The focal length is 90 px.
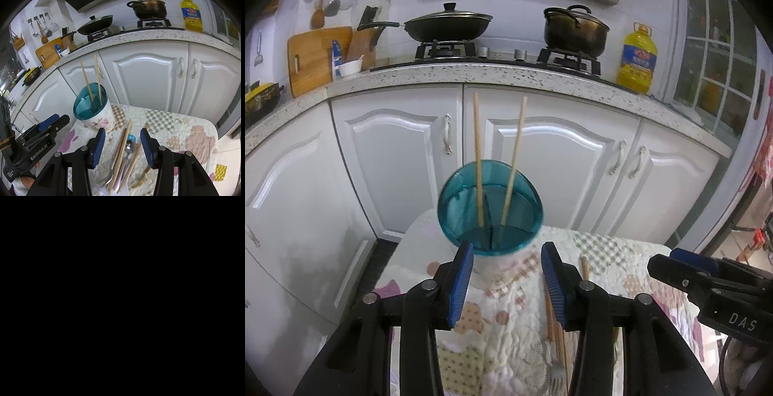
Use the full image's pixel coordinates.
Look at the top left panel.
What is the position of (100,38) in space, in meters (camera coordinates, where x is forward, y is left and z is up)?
(0.414, 0.117, 0.388)

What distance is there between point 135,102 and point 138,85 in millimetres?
158

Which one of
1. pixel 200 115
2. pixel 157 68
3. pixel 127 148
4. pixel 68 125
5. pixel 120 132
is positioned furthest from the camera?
pixel 68 125

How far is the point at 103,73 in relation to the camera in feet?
1.715

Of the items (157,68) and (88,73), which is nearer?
(157,68)

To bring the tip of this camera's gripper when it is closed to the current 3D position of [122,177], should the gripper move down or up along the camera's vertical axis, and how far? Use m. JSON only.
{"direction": "down", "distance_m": 0.157}

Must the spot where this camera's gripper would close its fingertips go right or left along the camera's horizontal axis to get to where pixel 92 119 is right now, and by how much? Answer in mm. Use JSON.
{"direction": "left", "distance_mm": 80}

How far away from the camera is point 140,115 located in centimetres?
32.8

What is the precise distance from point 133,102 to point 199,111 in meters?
0.503

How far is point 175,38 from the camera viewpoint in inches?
9.22

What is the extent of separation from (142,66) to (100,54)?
0.747ft

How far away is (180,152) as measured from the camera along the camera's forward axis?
204 mm

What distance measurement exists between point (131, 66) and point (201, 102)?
0.484m

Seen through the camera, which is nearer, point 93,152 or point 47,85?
point 93,152

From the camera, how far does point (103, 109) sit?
0.800ft

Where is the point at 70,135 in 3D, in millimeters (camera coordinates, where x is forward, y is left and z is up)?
(357, 231, -126)

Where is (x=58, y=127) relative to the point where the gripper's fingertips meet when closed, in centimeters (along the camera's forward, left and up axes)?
(0.1, 10.8, 0.1)

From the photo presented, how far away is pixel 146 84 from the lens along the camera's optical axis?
0.494 metres

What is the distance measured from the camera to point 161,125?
278 millimetres

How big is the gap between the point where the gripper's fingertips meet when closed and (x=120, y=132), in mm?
185

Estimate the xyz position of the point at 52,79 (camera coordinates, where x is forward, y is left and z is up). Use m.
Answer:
(0.564, 0.556, 0.224)

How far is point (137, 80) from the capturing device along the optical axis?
497 millimetres

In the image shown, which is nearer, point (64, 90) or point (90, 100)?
point (90, 100)

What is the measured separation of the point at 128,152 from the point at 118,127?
10.3 centimetres

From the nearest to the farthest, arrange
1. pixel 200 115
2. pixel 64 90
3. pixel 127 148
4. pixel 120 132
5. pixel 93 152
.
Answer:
1. pixel 93 152
2. pixel 127 148
3. pixel 120 132
4. pixel 200 115
5. pixel 64 90

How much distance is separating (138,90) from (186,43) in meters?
0.383

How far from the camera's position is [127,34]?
0.290 meters
